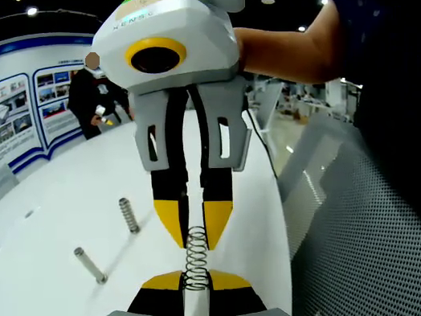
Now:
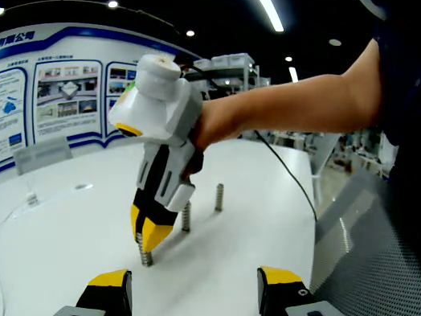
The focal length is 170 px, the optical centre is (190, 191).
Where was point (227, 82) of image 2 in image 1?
hidden
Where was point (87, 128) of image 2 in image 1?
[26, 146]
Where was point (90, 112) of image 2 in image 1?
[26, 128]
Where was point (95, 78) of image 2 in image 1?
[23, 92]
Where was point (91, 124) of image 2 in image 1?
[29, 140]
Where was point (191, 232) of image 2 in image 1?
[143, 230]
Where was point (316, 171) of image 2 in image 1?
[264, 125]
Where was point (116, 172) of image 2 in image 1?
[58, 185]
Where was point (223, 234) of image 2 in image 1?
hidden
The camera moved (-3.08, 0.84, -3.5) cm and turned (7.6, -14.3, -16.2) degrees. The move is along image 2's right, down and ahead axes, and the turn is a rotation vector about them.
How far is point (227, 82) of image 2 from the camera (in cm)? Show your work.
In image 1: hidden, so can't triangulate
Estimated depth ≈ 229.1 cm
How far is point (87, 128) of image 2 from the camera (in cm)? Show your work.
In image 1: (26, 146)
Lens distortion: too large to triangulate
Estimated depth ≈ 177.5 cm
